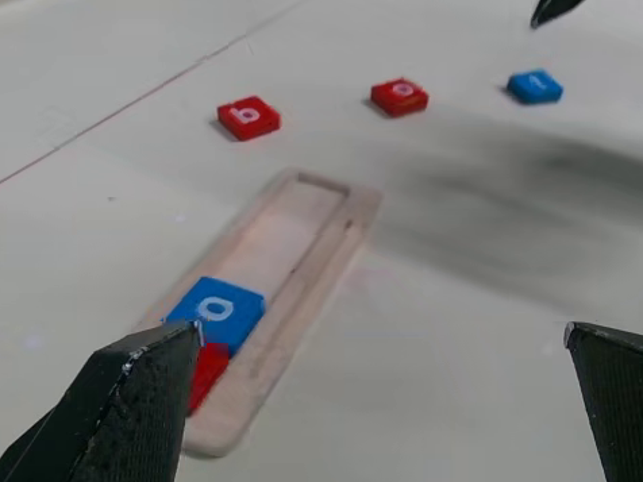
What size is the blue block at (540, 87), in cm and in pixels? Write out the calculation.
Actual size ≈ 4.4 cm
Endpoints: (504, 87), (562, 87)
Size in the image = 562 − 504 = 58 px
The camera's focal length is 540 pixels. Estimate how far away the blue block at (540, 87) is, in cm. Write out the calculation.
Depth = focal length × actual size / size in the image = 540 × 4.4 / 58 = 41.0 cm
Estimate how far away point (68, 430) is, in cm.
6.2
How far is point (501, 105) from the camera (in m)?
0.40
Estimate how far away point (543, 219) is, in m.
0.30
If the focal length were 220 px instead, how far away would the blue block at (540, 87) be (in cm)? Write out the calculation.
Depth = focal length × actual size / size in the image = 220 × 4.4 / 58 = 16.7 cm
